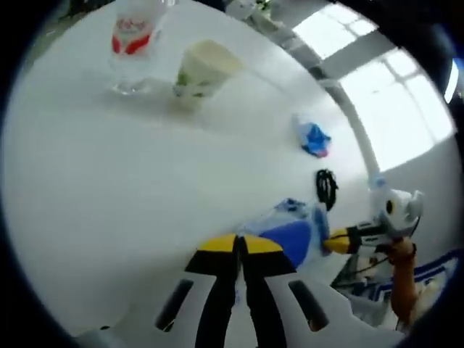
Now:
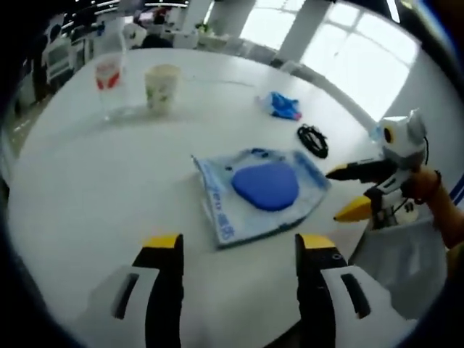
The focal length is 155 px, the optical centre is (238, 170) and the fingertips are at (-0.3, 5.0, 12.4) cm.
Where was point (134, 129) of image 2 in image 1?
[148, 121]
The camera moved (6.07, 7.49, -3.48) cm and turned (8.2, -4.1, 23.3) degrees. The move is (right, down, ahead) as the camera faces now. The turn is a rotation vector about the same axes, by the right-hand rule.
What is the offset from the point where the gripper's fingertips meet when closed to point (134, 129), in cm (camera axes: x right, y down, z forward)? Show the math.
In image 1: (148, 121)
Lens distortion: too large to triangulate
Depth ≈ 20.0 cm
Right of the camera ≈ -16.6 cm
Down from the camera ≈ -6.5 cm
From the fingertips = (right, down, depth) − fingertips = (-16.6, -6.5, 20.0) − (-0.3, 5.0, 12.4) = (-16.3, -11.5, 7.6) cm
Between the fingers? no
